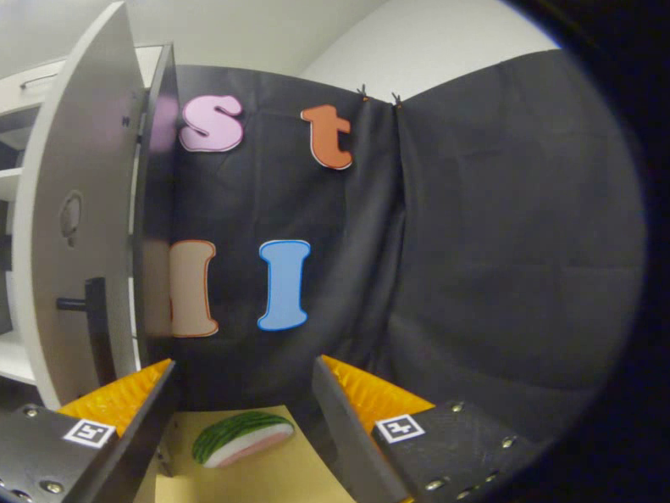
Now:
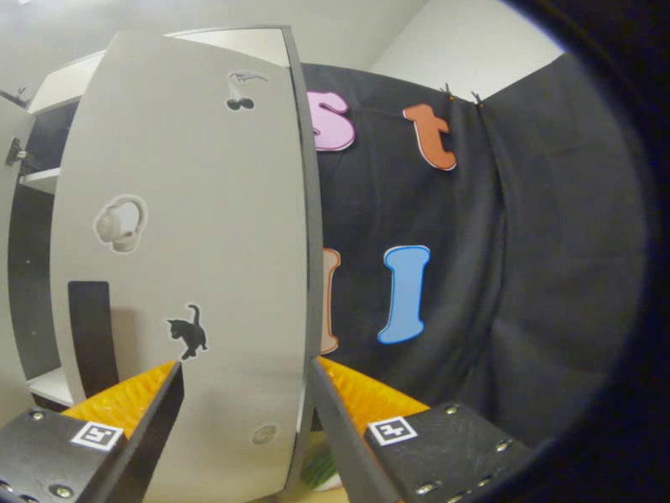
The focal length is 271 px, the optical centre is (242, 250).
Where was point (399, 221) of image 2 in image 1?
[278, 217]
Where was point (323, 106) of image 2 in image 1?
[218, 109]
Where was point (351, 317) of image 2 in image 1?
[227, 304]
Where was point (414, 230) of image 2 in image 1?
[294, 225]
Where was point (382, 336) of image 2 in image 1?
[262, 323]
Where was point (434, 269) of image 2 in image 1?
[316, 263]
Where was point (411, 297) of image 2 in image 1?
[289, 288]
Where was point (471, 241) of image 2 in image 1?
[361, 237]
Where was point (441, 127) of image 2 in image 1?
[342, 128]
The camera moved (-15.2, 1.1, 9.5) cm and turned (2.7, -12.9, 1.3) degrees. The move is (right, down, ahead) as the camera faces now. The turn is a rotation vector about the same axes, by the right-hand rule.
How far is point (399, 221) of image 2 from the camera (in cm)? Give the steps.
Same point in image 1: (278, 217)
Lens distortion: too large to triangulate
Depth ≈ 65.1 cm
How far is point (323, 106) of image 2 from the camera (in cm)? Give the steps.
Same point in image 1: (218, 109)
Lens distortion: too large to triangulate
Depth ≈ 65.8 cm
